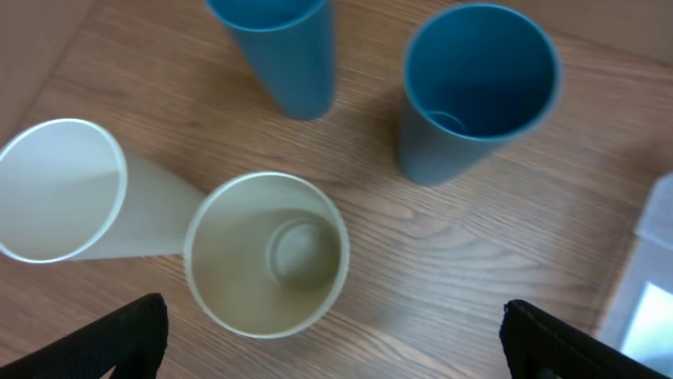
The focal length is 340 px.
forward distance from the fingertips along the tool axis to the blue cup at 482,63 ... 20.1 centimeters.
the beige cup at 292,247 distance from fingertips ... 26.5 centimeters.
hand-cam up/down offset from the tool axis to the blue cup at 482,63 ... Up by 4.5 centimeters.
the blue cup at 482,63 left-right offset from the jaws ... Right by 10.9 centimeters.
